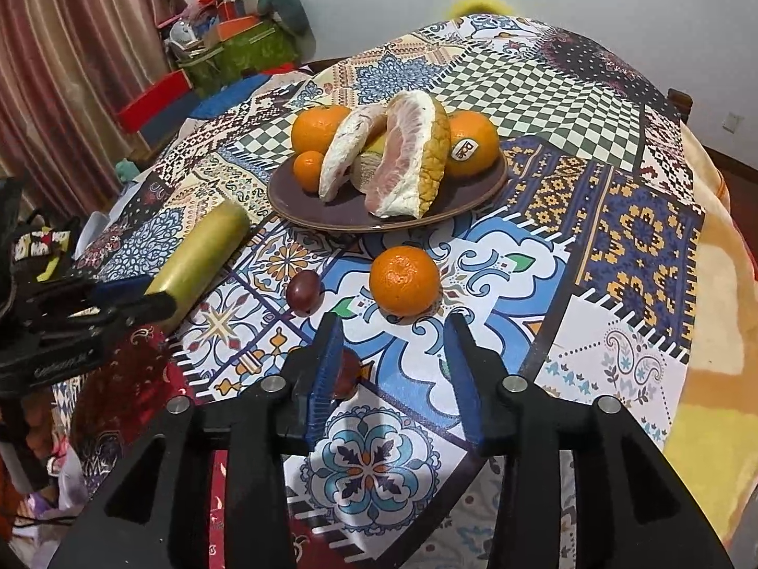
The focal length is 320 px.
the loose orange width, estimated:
3.6 cm
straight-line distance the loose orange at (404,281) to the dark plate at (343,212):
9.2 cm
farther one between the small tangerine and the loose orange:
The small tangerine
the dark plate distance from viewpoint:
22.7 cm
